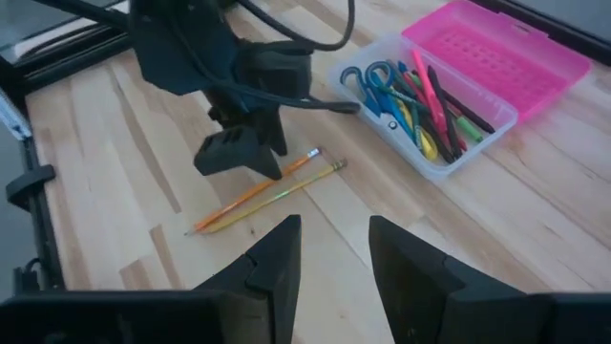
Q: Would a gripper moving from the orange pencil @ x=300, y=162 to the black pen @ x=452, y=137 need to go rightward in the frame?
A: Yes
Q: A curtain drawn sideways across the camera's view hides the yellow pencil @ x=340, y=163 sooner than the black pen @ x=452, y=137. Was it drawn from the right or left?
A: Left
